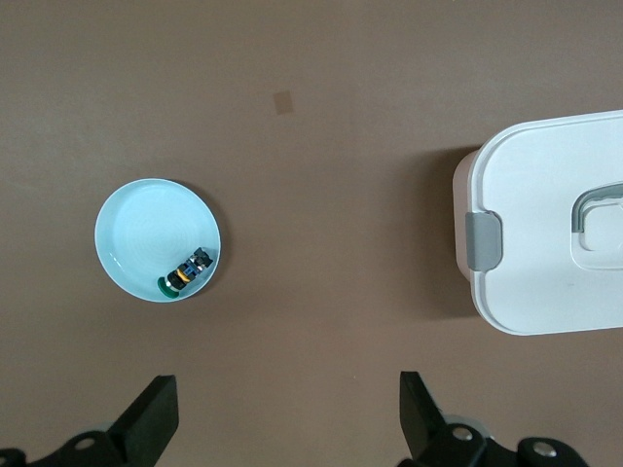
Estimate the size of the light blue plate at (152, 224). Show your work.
Actual span ≈ 18.5 cm
Opposite edges: (95, 240), (220, 240)
Span in pixels = 220 − 95 = 125 px
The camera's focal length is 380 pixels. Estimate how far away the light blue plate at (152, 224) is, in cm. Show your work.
Depth = focal length × actual span ÷ span in pixels = 380 × 18.5 ÷ 125 = 56.2 cm
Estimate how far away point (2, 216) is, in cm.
56.6
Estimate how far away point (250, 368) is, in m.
0.606
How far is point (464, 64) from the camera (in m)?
0.519
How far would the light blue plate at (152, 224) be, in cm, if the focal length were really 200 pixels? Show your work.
Depth = focal length × actual span ÷ span in pixels = 200 × 18.5 ÷ 125 = 29.6 cm
